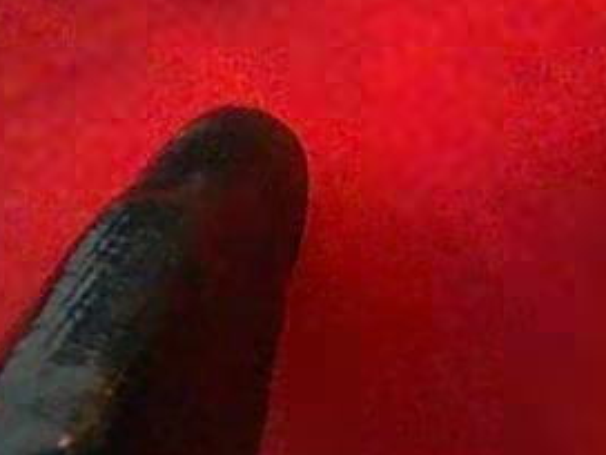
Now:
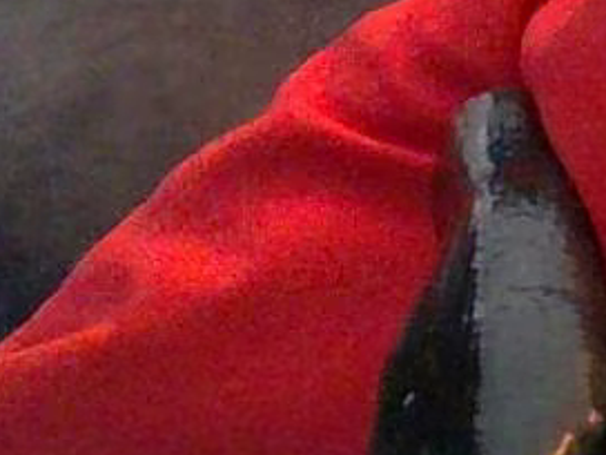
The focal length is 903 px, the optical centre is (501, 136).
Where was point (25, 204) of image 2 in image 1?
out of view
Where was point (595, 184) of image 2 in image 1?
moved
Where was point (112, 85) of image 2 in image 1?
out of view
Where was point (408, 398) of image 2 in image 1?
on the gripper
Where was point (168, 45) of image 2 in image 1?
out of view
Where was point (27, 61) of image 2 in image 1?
out of view
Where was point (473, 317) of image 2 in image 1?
on the gripper
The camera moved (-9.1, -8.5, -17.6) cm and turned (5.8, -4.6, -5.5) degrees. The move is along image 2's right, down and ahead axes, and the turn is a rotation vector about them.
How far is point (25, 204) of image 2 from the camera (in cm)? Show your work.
Match in image 1: out of view, so can't triangulate
Depth ≈ 33.0 cm
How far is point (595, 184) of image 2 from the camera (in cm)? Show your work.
Match in image 1: it moved, so can't triangulate
Depth ≈ 6.8 cm
